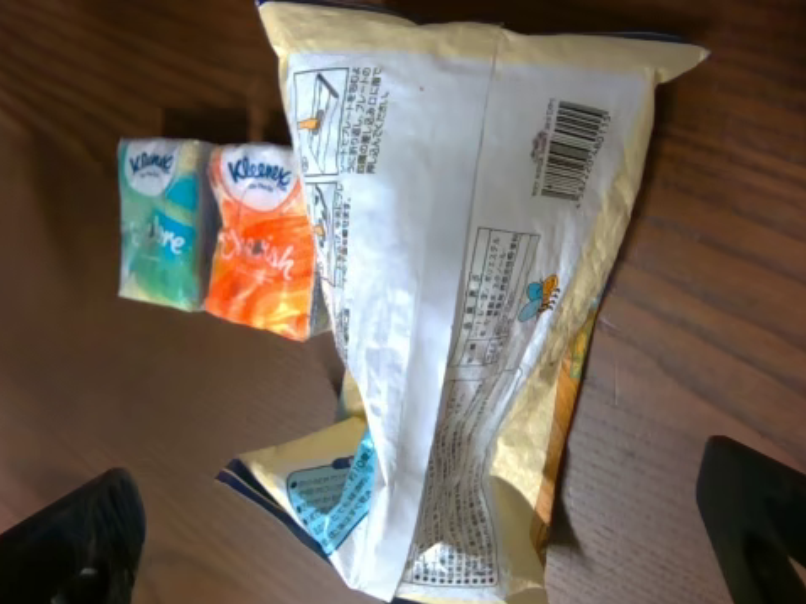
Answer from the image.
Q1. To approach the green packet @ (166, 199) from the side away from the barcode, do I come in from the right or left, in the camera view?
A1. Left

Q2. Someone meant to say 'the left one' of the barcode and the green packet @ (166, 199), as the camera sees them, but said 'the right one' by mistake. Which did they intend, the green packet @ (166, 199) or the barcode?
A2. The green packet

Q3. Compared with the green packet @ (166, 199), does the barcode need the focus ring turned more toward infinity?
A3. No

